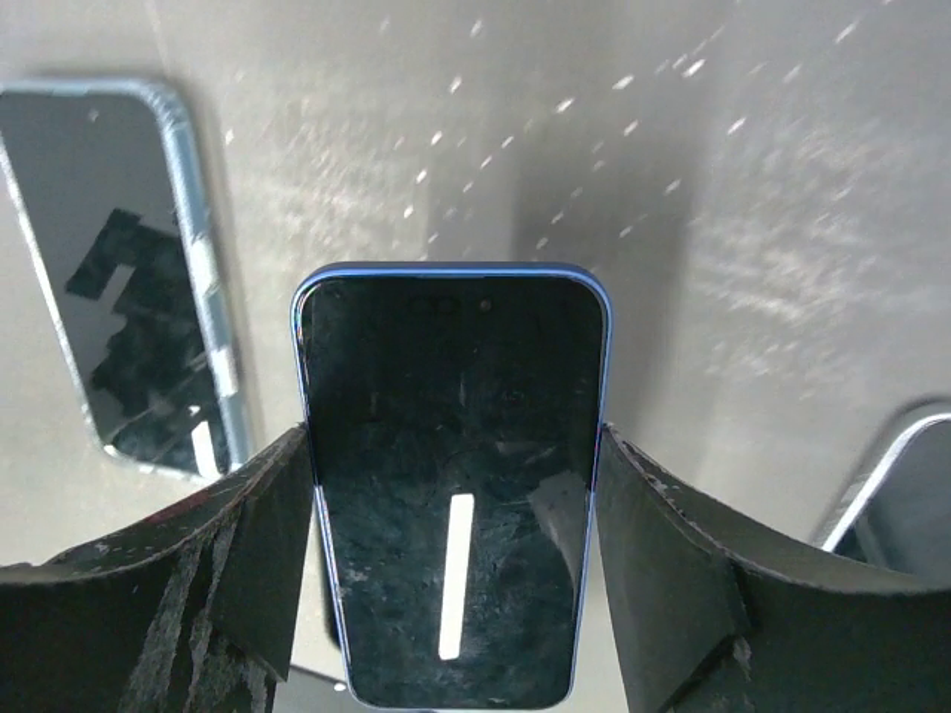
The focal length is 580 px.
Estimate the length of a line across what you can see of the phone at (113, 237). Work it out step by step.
Actual size ≈ 15.0 cm
Edge pixels: (84, 80), (157, 471)
Size in pixels = √((157 − 84)² + (471 − 80)²) = 398 px
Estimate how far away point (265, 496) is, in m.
0.101
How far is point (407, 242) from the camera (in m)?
0.183
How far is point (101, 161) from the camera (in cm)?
19.0
